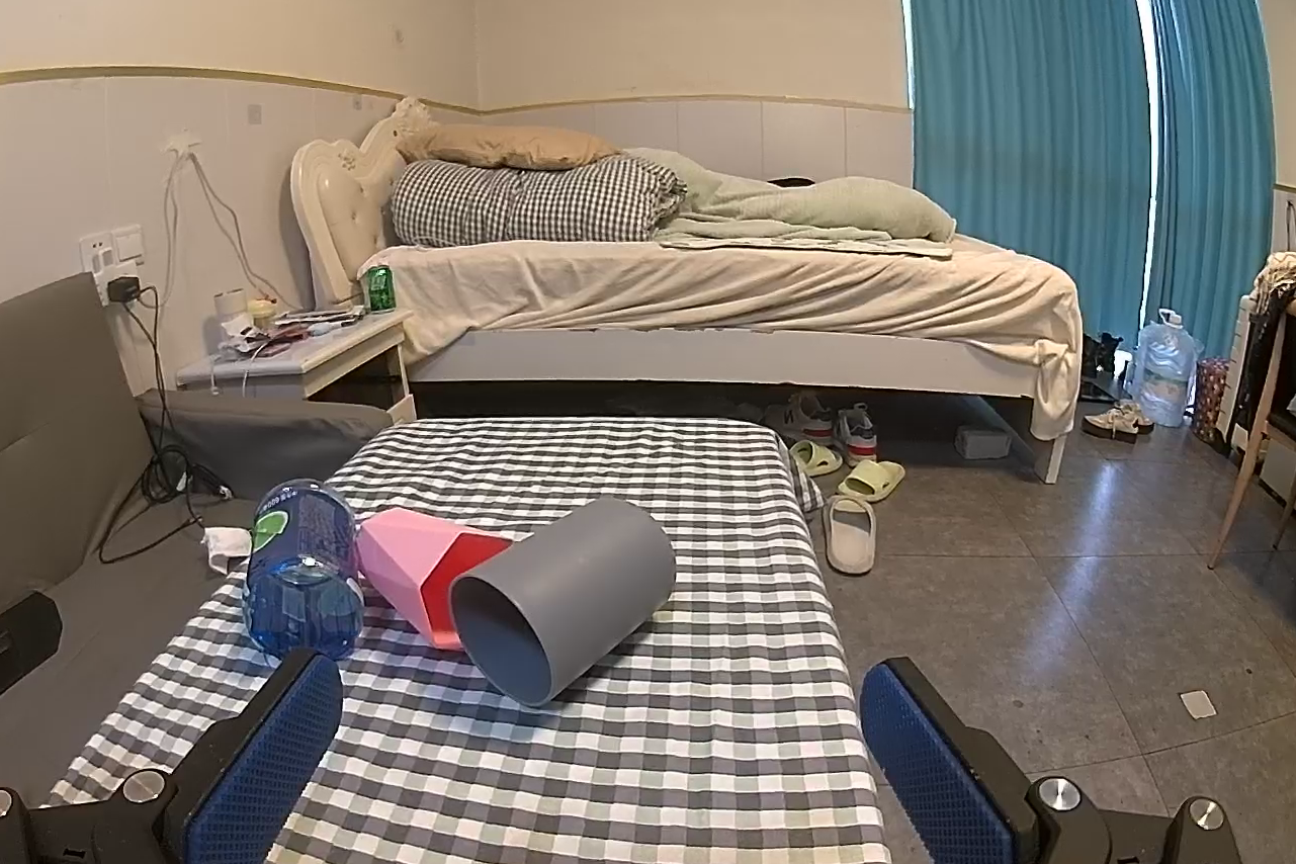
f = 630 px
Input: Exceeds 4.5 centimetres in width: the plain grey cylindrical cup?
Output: Yes
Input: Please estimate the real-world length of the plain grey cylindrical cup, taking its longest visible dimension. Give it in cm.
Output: Approx. 11.5 centimetres
